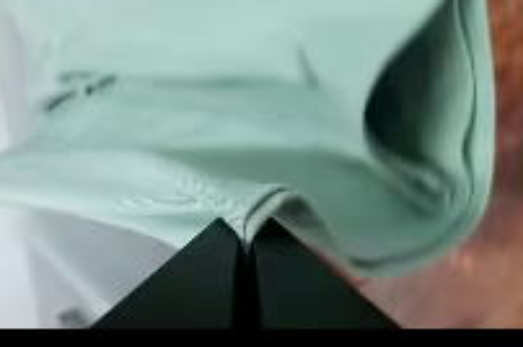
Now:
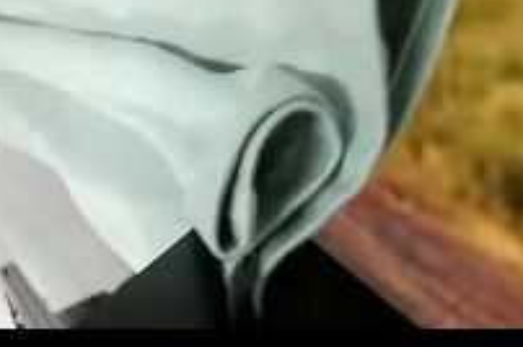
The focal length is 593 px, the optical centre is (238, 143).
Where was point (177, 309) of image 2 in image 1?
on the gripper
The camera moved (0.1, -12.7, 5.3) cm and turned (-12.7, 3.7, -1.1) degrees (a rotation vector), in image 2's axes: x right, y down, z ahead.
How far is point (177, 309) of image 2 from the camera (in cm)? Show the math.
Same point in image 1: it moves with the camera, so can't triangulate
Estimated depth ≈ 12.8 cm
